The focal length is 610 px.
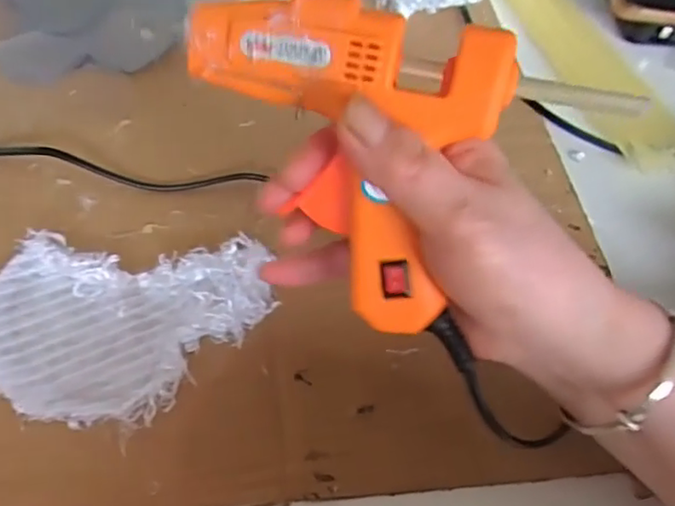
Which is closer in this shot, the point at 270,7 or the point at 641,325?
the point at 270,7

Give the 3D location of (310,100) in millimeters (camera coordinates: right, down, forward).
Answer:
(-10, -53, 213)

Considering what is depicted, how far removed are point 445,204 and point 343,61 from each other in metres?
0.059

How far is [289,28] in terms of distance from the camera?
0.205m

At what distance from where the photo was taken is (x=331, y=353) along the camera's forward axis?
29.9cm

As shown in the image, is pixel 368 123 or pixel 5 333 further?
pixel 5 333

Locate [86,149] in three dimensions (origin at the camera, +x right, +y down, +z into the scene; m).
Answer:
(-0.146, -0.060, 0.342)

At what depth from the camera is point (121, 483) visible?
0.818ft

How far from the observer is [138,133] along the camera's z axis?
359mm

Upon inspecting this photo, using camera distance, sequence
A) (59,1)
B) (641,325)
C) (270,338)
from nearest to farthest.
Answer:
(641,325) < (270,338) < (59,1)

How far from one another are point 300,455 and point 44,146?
0.226 meters

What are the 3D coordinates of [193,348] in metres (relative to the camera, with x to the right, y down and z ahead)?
(-0.069, 0.046, 0.283)

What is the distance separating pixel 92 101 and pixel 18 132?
48 mm

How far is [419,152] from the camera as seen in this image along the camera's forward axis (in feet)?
0.656

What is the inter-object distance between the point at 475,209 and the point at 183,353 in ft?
0.502

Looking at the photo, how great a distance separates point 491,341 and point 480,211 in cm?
5.7

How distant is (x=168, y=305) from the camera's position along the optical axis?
11.57 inches

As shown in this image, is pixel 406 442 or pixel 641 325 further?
pixel 406 442

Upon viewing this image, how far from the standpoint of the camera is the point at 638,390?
0.225 m

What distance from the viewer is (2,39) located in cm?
37.4

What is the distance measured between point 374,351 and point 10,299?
0.181 meters

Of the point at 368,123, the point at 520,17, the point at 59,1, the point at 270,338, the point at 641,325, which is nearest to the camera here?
the point at 368,123

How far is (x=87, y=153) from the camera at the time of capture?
1.115 ft
